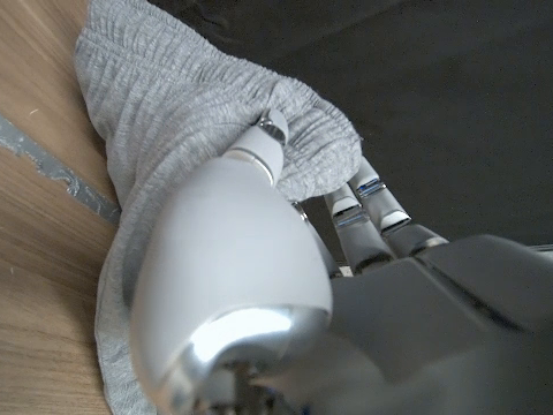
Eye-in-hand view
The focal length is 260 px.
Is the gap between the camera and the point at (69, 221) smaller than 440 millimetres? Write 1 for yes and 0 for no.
1

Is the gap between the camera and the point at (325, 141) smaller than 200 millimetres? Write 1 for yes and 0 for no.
1

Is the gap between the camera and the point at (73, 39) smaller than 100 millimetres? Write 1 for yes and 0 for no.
0

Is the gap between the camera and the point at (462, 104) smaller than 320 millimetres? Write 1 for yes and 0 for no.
0

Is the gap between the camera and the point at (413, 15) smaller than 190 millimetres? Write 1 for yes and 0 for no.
0

